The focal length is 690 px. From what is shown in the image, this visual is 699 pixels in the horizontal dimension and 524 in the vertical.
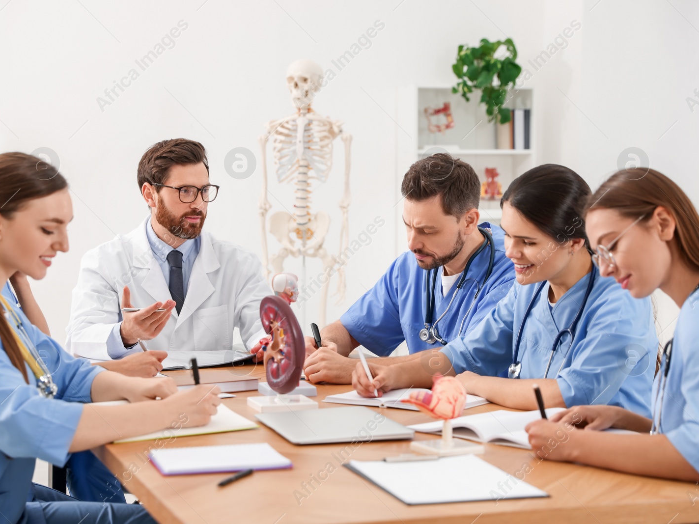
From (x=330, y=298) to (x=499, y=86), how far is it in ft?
6.19

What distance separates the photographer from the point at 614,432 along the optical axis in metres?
1.46

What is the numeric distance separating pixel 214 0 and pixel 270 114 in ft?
2.75

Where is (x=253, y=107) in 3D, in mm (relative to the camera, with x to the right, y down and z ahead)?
(-664, -1066, 4768)

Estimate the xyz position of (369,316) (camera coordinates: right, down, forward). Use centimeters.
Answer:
(8, 23, 291)

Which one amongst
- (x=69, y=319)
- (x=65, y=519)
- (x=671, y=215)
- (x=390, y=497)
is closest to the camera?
(x=390, y=497)

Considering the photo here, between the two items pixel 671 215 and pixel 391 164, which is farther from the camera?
pixel 391 164

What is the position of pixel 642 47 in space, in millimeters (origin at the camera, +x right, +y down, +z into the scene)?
(2040, -1494, 4856)

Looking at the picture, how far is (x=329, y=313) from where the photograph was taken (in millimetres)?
4955

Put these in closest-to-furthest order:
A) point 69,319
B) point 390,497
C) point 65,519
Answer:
point 390,497 → point 65,519 → point 69,319

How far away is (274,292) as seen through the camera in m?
2.63

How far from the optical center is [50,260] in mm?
1680

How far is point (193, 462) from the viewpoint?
1307 millimetres

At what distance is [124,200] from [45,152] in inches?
22.1

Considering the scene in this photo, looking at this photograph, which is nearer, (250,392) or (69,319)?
(250,392)

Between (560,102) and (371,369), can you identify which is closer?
(371,369)

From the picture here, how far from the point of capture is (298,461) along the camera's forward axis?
1.36 meters

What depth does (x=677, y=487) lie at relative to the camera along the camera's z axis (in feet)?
4.09

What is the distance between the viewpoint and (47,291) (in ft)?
14.4

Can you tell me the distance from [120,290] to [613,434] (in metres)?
2.06

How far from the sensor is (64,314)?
4.42 metres

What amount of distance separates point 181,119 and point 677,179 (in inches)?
136

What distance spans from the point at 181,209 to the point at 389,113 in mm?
2468
